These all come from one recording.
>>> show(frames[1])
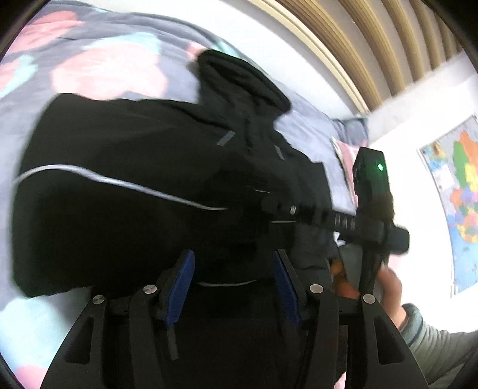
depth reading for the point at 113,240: 5 inches
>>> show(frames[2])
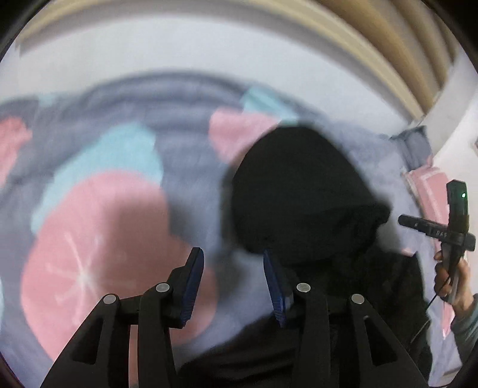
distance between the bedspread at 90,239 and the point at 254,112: 12 inches
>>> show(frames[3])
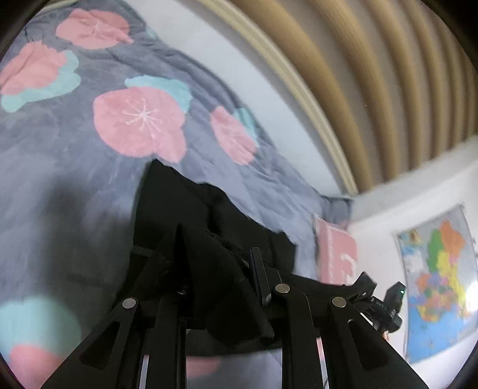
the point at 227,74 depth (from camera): 21 inches
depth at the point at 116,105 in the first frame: 7 inches
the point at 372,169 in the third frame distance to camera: 31 inches
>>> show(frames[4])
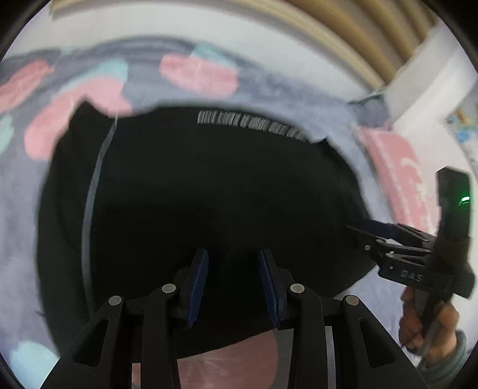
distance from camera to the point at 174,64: 15 inches
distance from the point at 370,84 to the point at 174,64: 33 inches
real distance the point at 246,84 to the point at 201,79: 5 inches
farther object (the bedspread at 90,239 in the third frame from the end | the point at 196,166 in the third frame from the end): the point at 196,166 in the third frame from the end
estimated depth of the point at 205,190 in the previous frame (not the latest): 14 inches
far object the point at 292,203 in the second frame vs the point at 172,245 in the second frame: the point at 292,203 in the second frame
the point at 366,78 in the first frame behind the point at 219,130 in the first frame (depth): 11 inches
